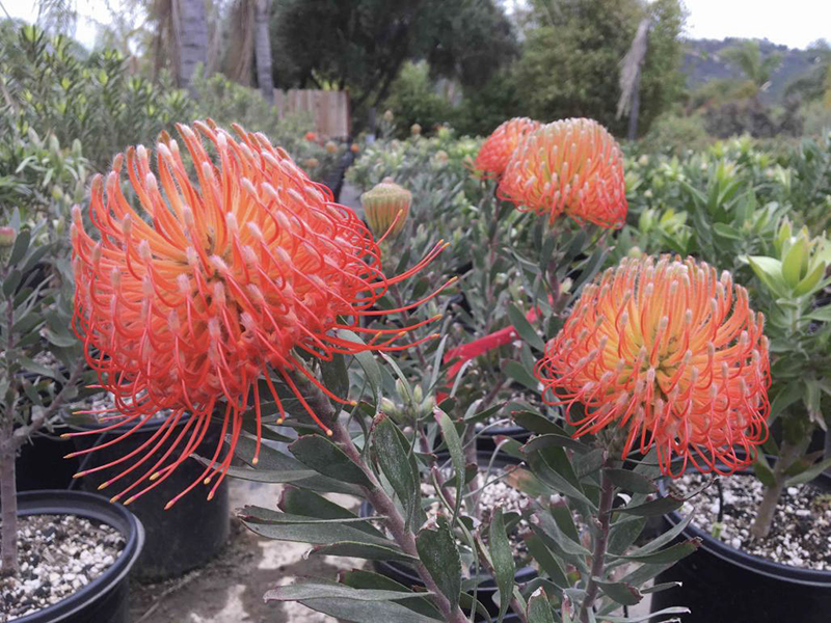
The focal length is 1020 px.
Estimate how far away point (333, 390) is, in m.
0.40
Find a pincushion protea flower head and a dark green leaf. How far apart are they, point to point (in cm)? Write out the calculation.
Pincushion protea flower head: at (218, 289), depth ≈ 37.1 cm
Dark green leaf: at (333, 591), depth ≈ 39.2 cm
Gap in the image plane ≈ 12.3 cm
Depth gap = 39.2 − 37.1 = 2.1 cm
Straight-line distance = √(gap in the image plane² + depth gap²) = √(12.3² + 2.1²) = 12.5 cm
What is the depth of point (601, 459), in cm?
44.8
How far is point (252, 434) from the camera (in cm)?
40.2
